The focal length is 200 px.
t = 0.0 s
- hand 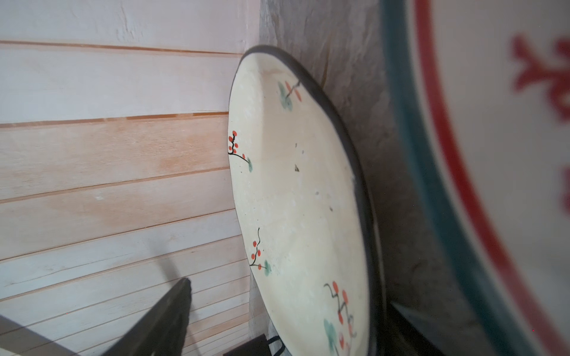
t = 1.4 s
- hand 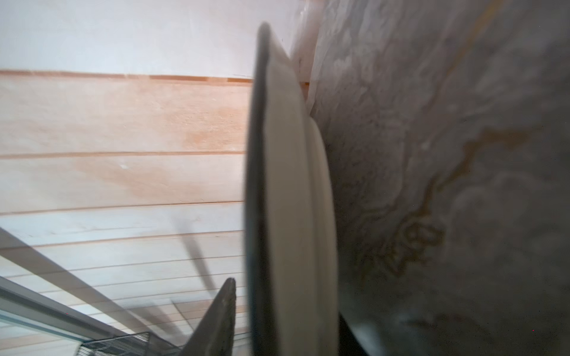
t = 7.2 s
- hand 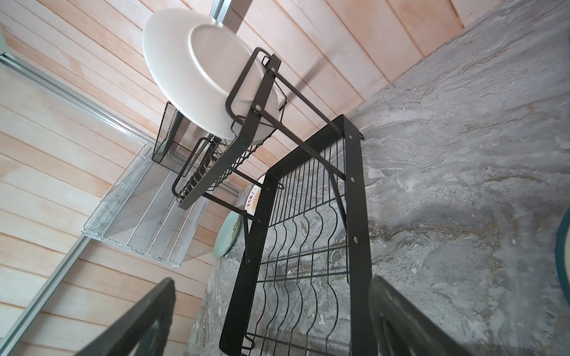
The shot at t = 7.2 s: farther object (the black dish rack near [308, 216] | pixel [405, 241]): the black dish rack near [308, 216]
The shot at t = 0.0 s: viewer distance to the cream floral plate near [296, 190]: 12.2 cm
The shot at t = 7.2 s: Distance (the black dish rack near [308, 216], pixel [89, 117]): 90.9 cm
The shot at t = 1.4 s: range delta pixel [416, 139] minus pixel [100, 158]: -12.3 cm
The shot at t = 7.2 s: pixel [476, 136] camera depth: 25.5 cm
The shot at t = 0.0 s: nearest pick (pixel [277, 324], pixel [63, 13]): pixel [63, 13]
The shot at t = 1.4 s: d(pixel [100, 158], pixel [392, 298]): 23.4 cm
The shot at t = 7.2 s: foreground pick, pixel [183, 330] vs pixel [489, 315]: pixel [489, 315]
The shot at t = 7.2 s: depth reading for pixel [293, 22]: 43.6 cm
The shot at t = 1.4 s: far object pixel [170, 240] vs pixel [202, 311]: pixel [202, 311]
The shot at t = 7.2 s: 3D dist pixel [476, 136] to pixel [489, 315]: 19.3 cm
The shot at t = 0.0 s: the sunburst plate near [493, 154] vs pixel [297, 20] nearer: the sunburst plate near [493, 154]
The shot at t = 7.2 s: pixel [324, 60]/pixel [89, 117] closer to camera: pixel [324, 60]
